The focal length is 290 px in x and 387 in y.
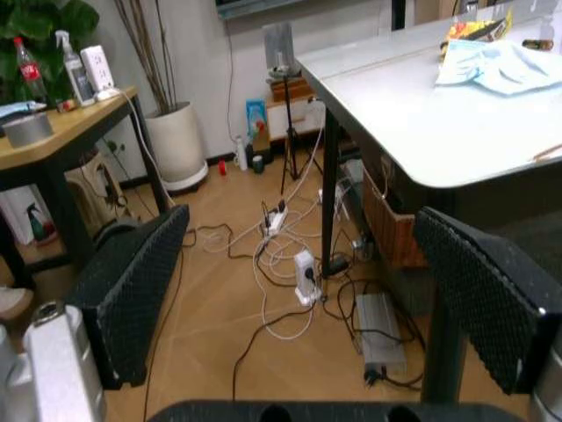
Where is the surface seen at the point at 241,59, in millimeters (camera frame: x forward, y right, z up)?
(2397, -315, 966)

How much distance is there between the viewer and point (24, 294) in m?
1.260

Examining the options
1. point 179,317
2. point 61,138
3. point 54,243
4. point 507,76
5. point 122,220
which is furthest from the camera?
point 54,243

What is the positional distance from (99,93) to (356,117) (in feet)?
4.183

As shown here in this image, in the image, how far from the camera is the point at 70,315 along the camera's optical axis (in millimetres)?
75

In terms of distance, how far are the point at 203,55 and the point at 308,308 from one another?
6.139 ft

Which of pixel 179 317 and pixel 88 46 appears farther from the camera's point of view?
pixel 88 46

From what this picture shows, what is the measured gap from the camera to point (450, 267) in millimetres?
96

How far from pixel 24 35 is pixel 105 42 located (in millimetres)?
640

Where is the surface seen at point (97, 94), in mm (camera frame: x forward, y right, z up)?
(1230, -795, 383)

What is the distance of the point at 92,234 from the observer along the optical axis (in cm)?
184.0

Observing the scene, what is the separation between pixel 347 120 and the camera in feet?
1.311

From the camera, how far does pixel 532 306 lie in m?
0.068

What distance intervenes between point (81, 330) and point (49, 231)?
274.5 centimetres

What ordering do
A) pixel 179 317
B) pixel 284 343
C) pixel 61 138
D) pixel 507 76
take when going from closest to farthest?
1. pixel 507 76
2. pixel 61 138
3. pixel 284 343
4. pixel 179 317

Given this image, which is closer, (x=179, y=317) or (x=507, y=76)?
(x=507, y=76)

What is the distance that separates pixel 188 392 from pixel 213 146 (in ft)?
6.063

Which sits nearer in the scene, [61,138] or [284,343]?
[61,138]

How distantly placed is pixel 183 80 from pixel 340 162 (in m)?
1.445

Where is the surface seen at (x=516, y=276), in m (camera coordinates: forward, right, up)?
(0.075, 0.063, -0.013)

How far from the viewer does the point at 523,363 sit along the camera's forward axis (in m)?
0.071

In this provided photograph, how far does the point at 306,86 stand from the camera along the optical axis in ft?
7.269

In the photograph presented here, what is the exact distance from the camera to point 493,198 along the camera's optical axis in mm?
222
